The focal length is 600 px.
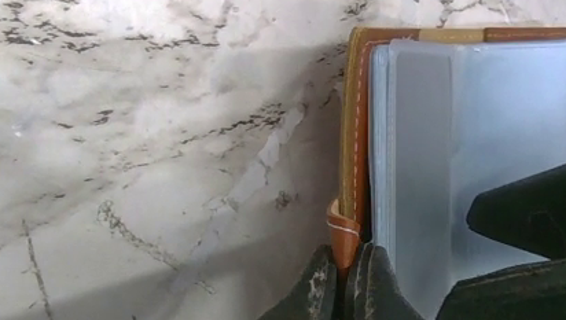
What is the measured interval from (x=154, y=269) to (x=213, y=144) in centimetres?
3.4

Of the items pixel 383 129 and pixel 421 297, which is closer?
pixel 383 129

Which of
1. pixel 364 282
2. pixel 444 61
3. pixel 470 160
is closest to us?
pixel 364 282

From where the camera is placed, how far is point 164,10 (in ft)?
0.483

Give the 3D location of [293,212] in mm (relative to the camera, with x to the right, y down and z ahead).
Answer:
(4, 15, 174)

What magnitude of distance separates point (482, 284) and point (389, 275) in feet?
0.147

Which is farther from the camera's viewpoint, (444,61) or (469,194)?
(469,194)

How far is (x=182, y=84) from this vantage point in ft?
0.497

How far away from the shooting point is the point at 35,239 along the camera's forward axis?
136mm

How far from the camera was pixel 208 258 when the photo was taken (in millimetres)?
160

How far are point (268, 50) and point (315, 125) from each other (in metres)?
0.026

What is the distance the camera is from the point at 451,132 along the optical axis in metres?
0.171

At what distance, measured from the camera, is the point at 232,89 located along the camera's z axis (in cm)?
16.0

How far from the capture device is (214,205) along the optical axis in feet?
0.523

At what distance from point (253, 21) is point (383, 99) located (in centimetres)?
4.2

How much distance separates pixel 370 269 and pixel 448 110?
0.068 metres

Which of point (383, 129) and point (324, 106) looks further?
point (324, 106)

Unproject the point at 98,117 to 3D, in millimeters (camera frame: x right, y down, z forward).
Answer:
(-40, -9, 141)

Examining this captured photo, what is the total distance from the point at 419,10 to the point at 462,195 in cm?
6.4

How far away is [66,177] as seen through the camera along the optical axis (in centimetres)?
13.8

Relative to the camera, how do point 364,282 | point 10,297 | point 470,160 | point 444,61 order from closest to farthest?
1. point 364,282
2. point 10,297
3. point 444,61
4. point 470,160

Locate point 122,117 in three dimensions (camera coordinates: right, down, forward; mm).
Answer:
(-36, -10, 144)

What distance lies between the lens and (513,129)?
0.201m
